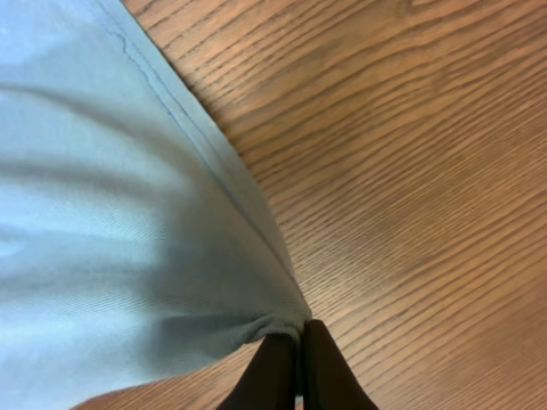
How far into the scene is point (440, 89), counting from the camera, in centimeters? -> 23.1 cm
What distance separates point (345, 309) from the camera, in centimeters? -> 27.0 cm
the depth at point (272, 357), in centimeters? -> 7.0 cm
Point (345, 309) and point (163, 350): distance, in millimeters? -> 129 mm
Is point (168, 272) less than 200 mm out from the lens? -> no
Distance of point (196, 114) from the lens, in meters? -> 0.222 m
